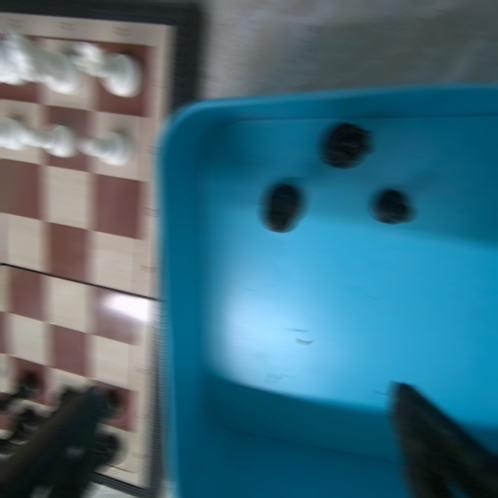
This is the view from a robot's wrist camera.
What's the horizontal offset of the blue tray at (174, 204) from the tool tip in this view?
28 mm to the left
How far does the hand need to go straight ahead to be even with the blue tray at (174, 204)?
54 mm
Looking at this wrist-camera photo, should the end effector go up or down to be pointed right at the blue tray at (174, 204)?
up
